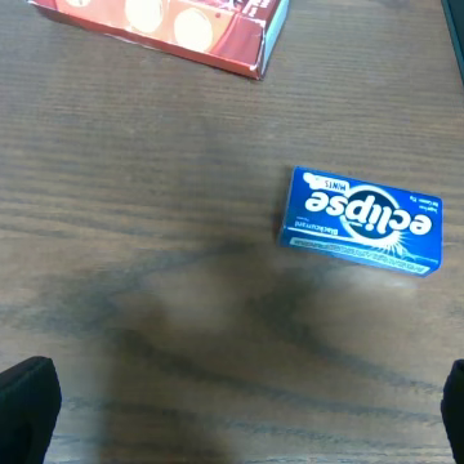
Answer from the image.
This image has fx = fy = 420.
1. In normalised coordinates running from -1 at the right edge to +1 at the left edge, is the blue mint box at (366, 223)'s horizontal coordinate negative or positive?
negative
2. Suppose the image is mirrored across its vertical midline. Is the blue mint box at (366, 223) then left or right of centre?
left
